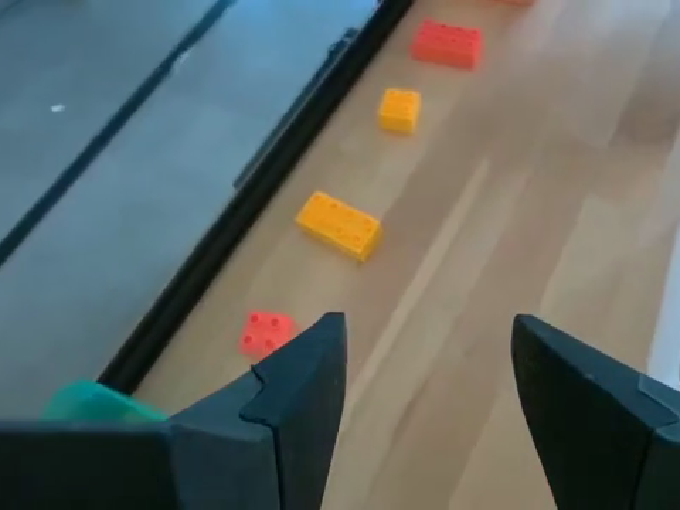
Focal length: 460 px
(1) Set the gripper width for the orange block seen at (448,44): how wide is it?
Solution: 0.037 meters
(2) How wide is the yellow block seen at (335,221) where the fingers would close on it?
Solution: 0.034 meters
(3) Could you tell me how far apart the orange block seen at (448,44) and the yellow block seen at (335,221) really are?
Solution: 0.221 meters
(4) Which one's nearer, the yellow block seen at (335,221) or the orange block seen at (448,44)?
Solution: the yellow block
(5) From the image, estimate how long the orange block seen at (448,44) really is.
Solution: 0.067 meters
